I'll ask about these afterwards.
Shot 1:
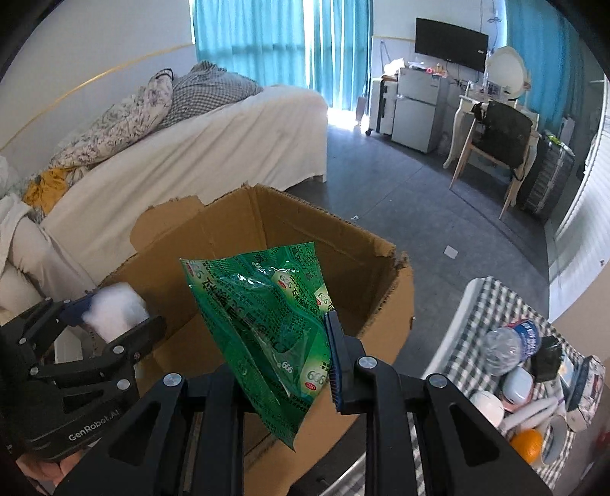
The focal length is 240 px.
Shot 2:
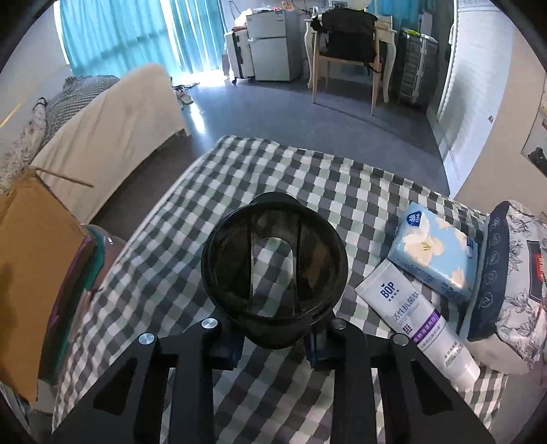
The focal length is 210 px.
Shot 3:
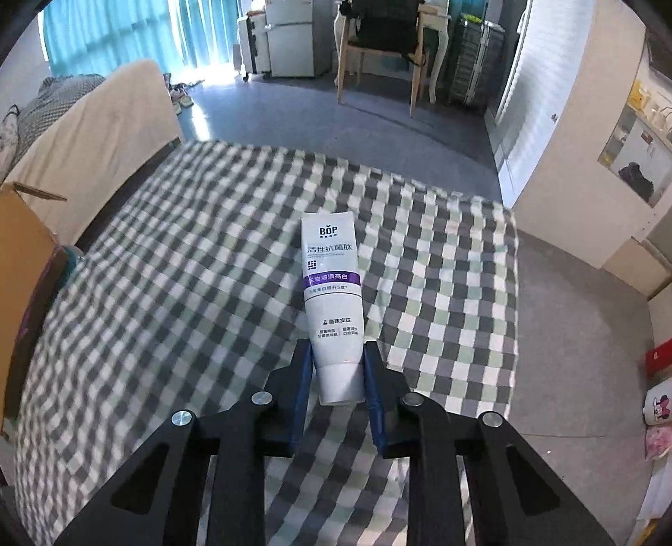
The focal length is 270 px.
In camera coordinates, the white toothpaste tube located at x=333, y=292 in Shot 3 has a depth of 12.3 cm.
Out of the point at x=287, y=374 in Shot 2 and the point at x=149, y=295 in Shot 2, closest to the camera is the point at x=287, y=374 in Shot 2.
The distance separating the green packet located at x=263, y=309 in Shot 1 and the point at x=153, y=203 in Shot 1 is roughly 89.6 cm.
